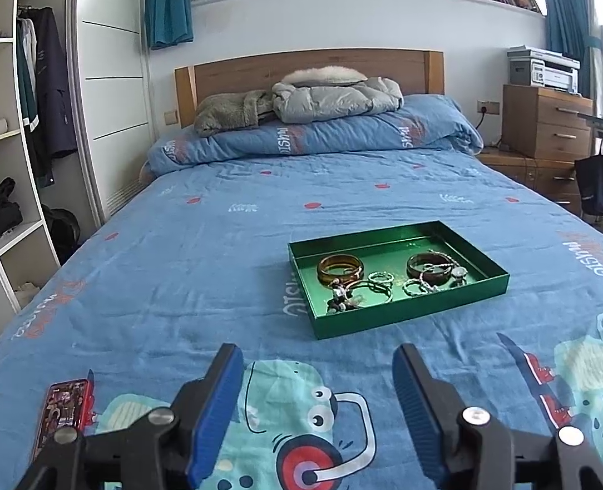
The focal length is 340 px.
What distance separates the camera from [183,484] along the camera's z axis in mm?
60

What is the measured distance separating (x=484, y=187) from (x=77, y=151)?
1.65 metres

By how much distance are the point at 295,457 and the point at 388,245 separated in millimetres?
424

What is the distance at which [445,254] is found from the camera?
543mm

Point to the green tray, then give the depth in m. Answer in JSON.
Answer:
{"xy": [399, 307], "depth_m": 0.415}

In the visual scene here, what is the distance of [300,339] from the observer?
41.7 centimetres

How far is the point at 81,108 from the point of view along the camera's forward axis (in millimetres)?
1202

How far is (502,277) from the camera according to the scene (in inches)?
17.11

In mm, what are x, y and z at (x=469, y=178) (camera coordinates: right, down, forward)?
(567, -232, 1046)

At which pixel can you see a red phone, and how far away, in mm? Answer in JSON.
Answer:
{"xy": [65, 408], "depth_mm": 322}

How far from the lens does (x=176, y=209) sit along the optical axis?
0.95 meters

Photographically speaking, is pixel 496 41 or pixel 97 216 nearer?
pixel 97 216

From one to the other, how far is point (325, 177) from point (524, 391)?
90.4 centimetres

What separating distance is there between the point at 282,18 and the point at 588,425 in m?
2.12

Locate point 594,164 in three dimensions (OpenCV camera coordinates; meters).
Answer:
(1.610, -0.471, 1.336)

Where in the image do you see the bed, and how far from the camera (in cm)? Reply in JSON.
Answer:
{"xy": [190, 286], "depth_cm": 55.1}

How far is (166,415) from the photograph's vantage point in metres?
0.07

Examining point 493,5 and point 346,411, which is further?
point 493,5

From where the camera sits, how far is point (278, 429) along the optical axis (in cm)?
30.7

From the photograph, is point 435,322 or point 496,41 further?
point 496,41

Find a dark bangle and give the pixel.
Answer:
(426, 266)

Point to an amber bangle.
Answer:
(340,267)
